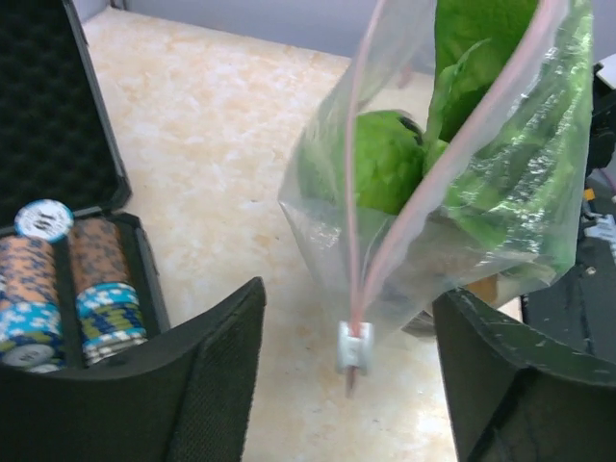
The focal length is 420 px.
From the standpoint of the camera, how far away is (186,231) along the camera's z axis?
0.450m

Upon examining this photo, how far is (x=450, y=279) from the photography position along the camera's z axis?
0.134 metres

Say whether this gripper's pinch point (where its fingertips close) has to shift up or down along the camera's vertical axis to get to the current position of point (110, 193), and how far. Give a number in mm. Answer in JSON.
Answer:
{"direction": "up", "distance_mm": 54}

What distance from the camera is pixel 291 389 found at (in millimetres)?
347

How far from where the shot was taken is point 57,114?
402 millimetres

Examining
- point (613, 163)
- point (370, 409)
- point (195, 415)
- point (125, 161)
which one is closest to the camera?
point (195, 415)

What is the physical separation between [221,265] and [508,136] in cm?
33.6

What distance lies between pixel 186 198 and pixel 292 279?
0.160 metres

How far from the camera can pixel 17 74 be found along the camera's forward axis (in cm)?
39.4

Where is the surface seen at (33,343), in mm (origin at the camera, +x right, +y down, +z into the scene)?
(-184, 76, 298)

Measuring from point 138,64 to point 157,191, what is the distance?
0.941 feet

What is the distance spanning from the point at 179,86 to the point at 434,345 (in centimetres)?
50.6

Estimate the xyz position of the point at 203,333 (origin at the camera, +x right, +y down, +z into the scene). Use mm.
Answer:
(-23, 23, 96)

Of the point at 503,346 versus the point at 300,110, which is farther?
the point at 300,110

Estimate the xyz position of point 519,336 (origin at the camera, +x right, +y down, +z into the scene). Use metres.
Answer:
(0.046, 0.023, 0.086)

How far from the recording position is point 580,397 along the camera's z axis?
5.0cm

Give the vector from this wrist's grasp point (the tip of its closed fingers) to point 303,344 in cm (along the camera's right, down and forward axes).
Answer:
(-1.9, 8.1, 22.4)

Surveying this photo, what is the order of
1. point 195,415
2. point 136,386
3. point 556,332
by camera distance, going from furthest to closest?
point 556,332 → point 195,415 → point 136,386

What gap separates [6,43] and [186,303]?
27.7 centimetres

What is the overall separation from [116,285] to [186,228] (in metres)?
0.133

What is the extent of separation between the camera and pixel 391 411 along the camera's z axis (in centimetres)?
33.6

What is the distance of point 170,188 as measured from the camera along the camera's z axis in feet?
1.608

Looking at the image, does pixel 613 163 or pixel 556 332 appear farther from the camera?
pixel 613 163

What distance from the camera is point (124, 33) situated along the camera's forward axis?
72.0 centimetres

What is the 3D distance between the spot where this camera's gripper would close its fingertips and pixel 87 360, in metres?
0.236

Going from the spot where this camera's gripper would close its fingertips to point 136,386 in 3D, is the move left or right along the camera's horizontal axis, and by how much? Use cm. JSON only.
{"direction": "left", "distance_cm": 4.1}

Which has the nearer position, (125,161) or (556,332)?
(556,332)
